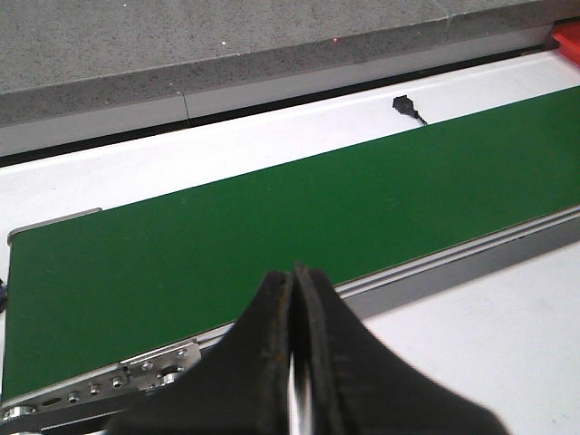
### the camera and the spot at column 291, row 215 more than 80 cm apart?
No.

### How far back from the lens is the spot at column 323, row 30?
57.5 cm.

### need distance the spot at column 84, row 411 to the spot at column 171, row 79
37.0 cm.

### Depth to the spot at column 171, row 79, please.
53.3 cm.

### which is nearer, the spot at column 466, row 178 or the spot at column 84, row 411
The spot at column 84, row 411.

